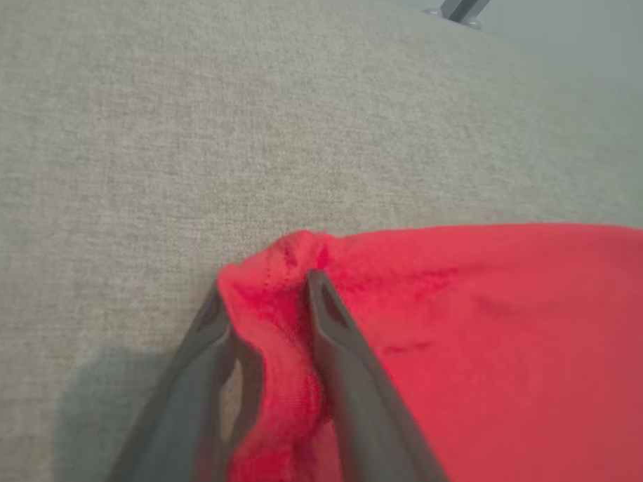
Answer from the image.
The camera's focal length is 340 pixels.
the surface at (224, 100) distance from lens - 129 mm
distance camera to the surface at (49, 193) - 89 mm
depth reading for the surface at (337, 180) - 133 mm
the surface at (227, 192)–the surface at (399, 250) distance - 60 mm
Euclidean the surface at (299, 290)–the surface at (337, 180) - 52 mm
